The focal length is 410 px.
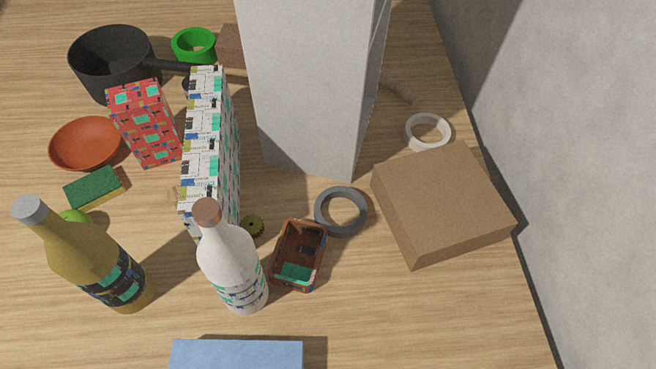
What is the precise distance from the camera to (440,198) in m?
0.721

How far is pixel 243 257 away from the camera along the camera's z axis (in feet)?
1.714

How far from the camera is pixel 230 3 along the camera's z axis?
3.692 ft

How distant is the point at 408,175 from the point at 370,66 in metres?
0.260

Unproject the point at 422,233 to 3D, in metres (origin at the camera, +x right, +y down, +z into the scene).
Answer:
(0.157, 0.081, 0.684)

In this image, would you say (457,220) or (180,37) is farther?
(180,37)

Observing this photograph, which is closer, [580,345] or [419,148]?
[580,345]

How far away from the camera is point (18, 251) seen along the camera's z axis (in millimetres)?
731

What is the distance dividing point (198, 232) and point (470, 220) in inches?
17.57

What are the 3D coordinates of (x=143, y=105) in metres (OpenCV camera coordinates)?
(-0.317, -0.136, 0.701)

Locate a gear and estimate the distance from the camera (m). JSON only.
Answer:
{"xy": [252, 225], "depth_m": 0.745}

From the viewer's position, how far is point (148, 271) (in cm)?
71.7

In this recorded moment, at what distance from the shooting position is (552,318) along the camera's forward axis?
70.2 cm

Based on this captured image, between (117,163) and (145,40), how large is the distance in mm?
301

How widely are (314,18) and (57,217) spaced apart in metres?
0.391

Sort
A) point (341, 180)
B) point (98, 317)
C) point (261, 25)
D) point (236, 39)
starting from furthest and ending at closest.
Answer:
point (236, 39) → point (341, 180) → point (98, 317) → point (261, 25)

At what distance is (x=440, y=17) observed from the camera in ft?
3.755

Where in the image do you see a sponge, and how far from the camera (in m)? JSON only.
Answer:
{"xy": [94, 189], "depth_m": 0.774}

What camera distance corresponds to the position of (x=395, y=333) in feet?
2.199
